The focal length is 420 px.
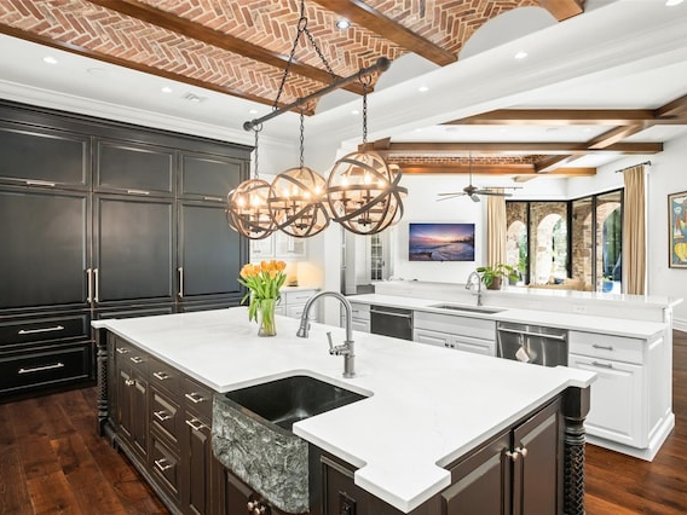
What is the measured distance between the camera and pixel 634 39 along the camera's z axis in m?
2.88

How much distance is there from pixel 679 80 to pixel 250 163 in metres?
5.00

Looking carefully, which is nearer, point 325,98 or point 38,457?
point 38,457

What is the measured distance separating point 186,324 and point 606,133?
20.8 ft

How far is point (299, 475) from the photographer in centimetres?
130

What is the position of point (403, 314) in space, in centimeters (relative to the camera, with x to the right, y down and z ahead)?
(62, 59, 432)

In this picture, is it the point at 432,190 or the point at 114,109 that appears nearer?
the point at 114,109

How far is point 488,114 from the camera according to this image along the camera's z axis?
5.02 metres

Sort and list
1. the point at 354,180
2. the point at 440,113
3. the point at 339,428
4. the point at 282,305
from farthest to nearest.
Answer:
the point at 282,305
the point at 440,113
the point at 354,180
the point at 339,428

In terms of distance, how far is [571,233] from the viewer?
33.3 feet

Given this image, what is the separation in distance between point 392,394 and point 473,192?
6448 millimetres

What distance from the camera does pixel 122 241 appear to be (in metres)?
4.59

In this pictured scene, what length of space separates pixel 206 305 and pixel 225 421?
12.7 feet

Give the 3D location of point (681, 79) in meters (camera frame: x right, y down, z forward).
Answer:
(3.47, -1.83, 4.26)

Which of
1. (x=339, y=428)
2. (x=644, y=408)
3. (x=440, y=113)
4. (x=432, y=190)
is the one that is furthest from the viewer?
(x=432, y=190)

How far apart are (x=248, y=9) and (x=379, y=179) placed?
194 cm

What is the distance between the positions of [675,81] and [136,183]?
19.1ft

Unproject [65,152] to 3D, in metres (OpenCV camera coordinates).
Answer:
(-2.73, -1.03, 4.24)

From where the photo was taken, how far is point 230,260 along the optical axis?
5.42 m

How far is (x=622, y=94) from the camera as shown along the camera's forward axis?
4689 millimetres

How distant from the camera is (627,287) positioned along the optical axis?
8.02 meters

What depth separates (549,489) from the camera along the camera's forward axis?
166 cm
